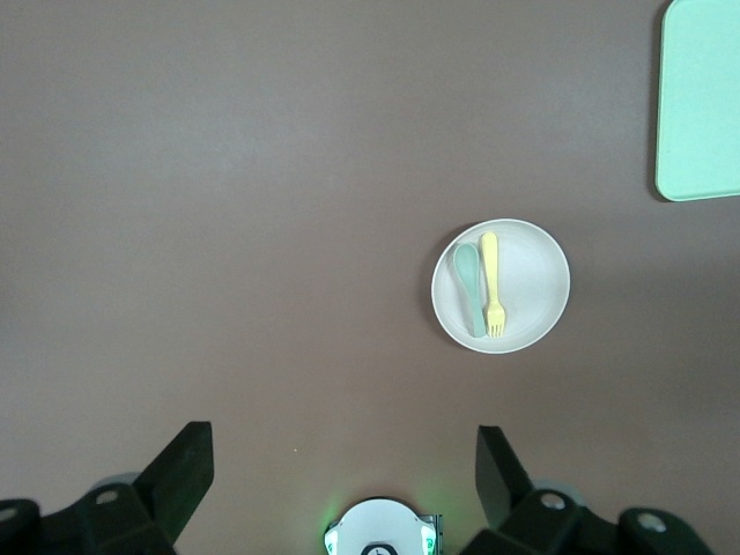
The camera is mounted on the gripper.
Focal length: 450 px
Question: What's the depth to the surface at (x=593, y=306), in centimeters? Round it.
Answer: 67 centimeters.

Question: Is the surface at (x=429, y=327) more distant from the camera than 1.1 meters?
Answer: No.

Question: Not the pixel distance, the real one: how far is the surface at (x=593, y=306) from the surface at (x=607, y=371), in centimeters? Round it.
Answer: 11 centimeters.

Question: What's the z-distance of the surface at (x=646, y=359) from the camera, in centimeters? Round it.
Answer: 69 centimeters.

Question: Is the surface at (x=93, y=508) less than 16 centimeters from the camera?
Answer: Yes.

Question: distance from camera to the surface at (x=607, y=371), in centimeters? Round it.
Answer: 70 centimeters.

